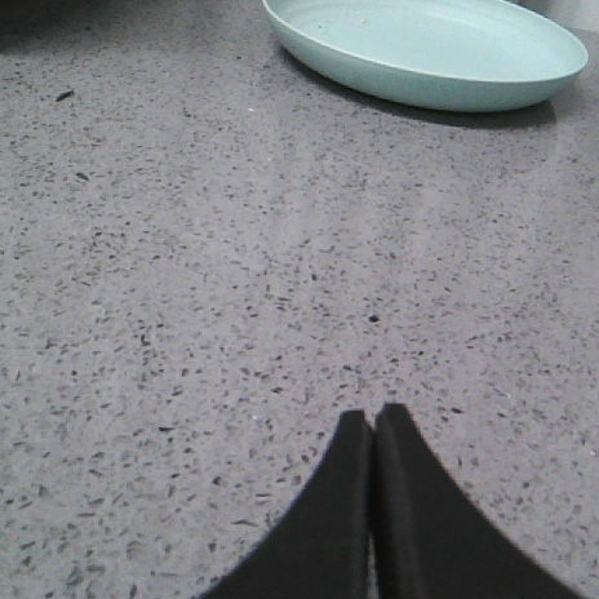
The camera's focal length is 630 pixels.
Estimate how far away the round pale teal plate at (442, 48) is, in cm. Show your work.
Real span ~ 18.8 cm
Opposite edges: (288, 49), (585, 49)
Span in the image = 585 - 288 = 297 px
Distance from the camera = focal length * real span / span in the image = 630 * 18.8 / 297 = 39.9 cm
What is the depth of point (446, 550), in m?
0.07
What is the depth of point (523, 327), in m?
0.22
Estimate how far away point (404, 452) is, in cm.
9.4
